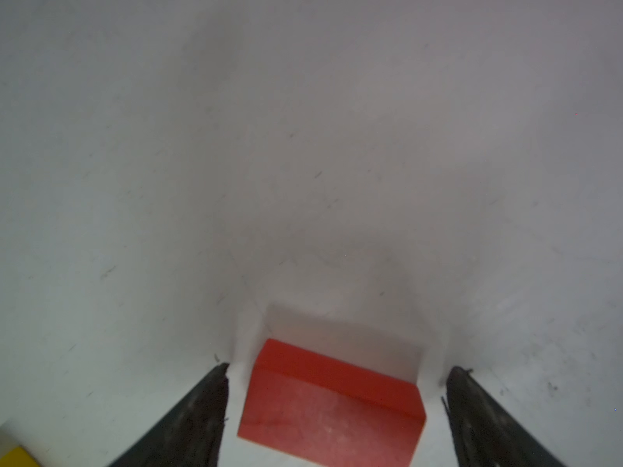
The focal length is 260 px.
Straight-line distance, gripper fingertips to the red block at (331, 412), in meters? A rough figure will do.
0.01 m
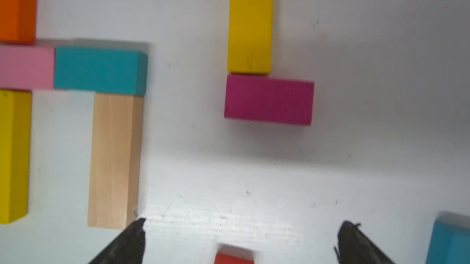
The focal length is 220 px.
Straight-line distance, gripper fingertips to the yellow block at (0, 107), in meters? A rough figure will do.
0.20 m
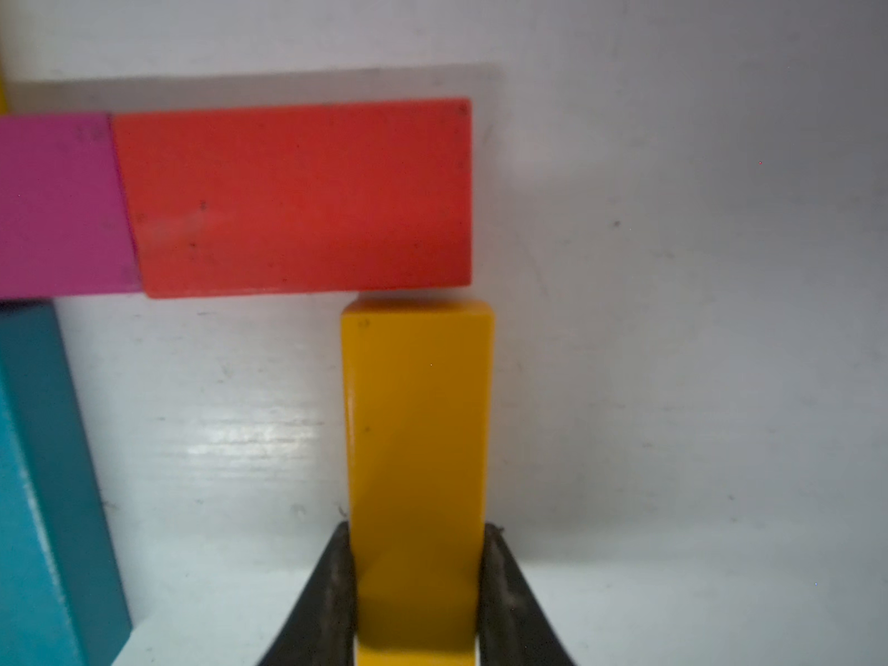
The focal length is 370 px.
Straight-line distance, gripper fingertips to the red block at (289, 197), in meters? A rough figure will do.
0.08 m
